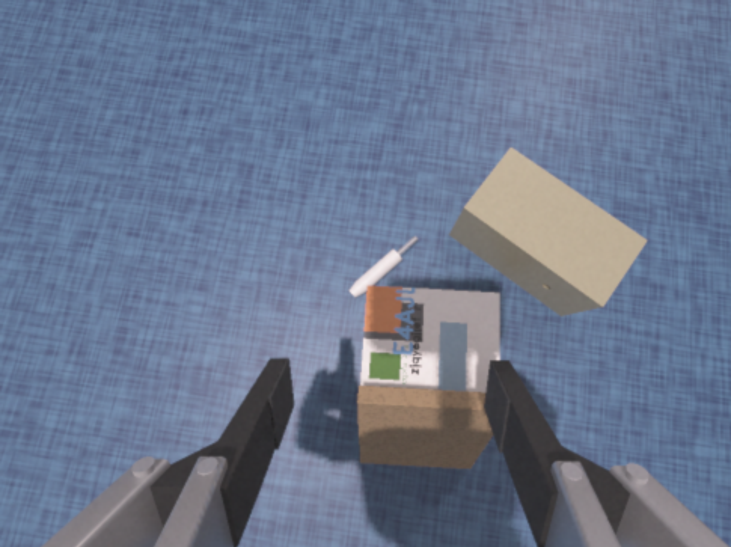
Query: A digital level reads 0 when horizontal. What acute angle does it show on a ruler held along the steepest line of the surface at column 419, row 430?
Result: 58 degrees.
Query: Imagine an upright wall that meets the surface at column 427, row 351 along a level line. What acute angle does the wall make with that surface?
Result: 90 degrees.
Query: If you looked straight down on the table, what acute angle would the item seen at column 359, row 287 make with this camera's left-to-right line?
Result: 41 degrees.
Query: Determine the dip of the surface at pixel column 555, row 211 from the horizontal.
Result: 0 degrees.
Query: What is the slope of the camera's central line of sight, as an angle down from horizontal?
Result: 77 degrees.
